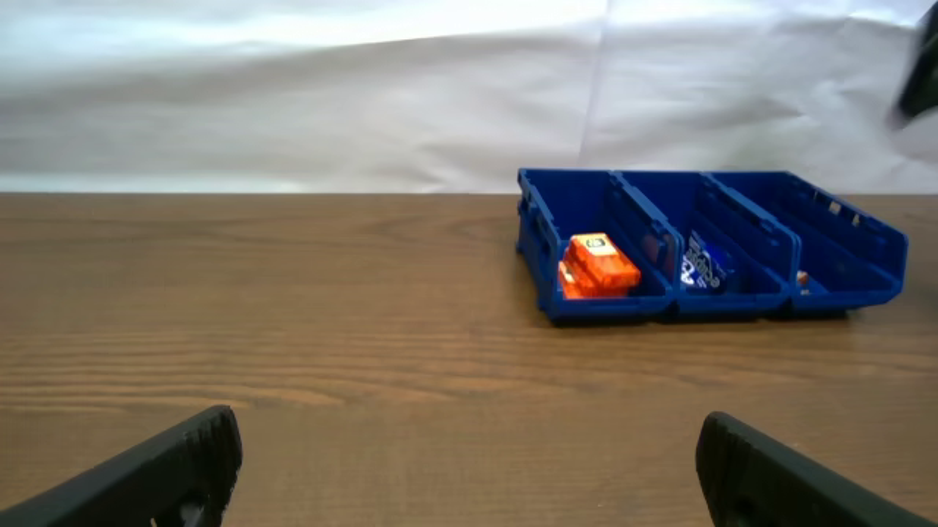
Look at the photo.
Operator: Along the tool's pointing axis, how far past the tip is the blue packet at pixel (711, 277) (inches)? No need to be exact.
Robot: 12
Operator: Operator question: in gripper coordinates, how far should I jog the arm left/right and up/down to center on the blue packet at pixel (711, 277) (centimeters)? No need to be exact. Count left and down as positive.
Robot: (-20, 12)
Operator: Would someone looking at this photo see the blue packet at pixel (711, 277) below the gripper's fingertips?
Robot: no
